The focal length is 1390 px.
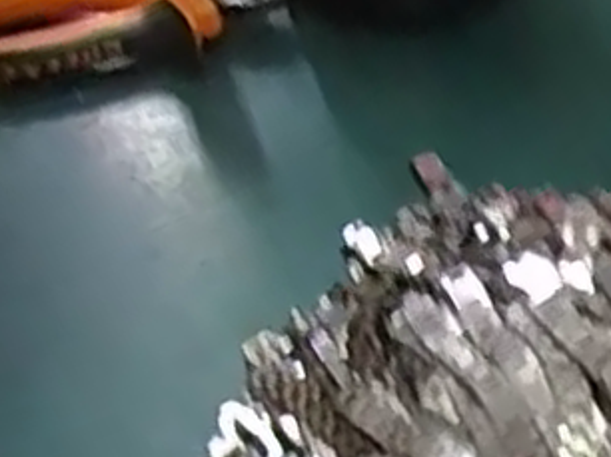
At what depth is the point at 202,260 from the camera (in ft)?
1.722

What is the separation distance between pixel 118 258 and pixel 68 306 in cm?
2.8

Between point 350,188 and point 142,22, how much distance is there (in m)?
0.125

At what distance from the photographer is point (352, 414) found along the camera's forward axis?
1.403 ft

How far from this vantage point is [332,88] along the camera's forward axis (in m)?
0.591

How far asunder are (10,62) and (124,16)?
51 millimetres

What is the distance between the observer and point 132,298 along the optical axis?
0.512 m

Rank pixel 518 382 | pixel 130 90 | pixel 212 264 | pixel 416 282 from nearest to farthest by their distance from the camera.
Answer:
1. pixel 518 382
2. pixel 416 282
3. pixel 212 264
4. pixel 130 90

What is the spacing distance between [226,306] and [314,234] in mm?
44

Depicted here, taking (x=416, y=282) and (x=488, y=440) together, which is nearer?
(x=488, y=440)

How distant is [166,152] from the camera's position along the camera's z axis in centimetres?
56.2

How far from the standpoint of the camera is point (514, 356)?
1.324 feet

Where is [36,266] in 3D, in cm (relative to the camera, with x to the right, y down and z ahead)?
(-10.0, 1.5, 52.4)

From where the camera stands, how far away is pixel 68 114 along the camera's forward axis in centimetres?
58.9

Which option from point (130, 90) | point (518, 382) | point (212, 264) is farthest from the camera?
point (130, 90)

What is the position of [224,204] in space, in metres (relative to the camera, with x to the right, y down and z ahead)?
(-0.031, -0.009, 0.544)

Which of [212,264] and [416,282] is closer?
[416,282]

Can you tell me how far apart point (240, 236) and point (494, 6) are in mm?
182

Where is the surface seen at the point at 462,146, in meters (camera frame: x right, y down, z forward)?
(0.066, -0.034, 0.587)

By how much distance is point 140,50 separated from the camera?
0.596 meters

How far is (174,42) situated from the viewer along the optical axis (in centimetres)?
59.6

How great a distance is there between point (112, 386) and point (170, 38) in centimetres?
17.4

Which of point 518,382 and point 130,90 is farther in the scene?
point 130,90
